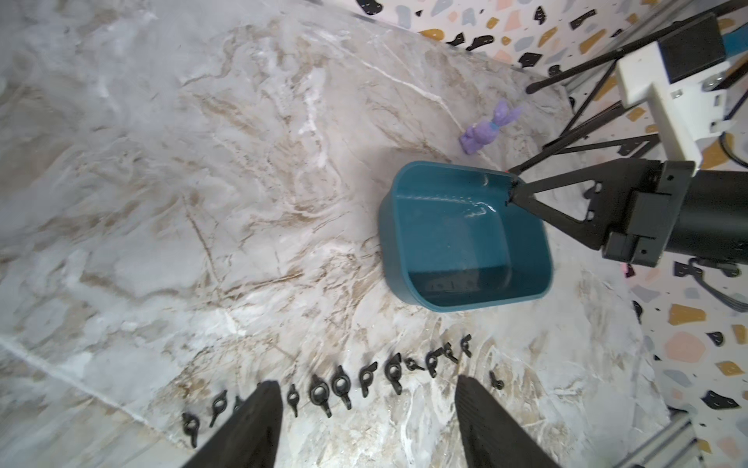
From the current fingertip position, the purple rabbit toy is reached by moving 16.9 centimeters to the right, 4.8 centimeters up and 35.9 centimeters forward.
